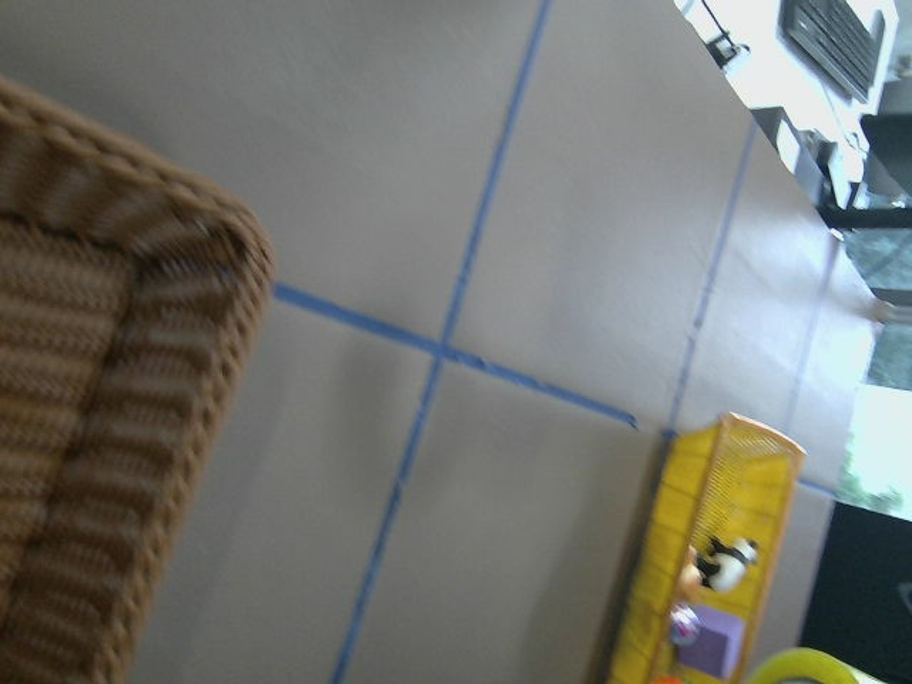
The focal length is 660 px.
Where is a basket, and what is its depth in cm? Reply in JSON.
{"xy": [137, 267], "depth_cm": 32.1}
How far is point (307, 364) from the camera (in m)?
0.412
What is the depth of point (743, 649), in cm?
88.9
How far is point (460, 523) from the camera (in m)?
0.538
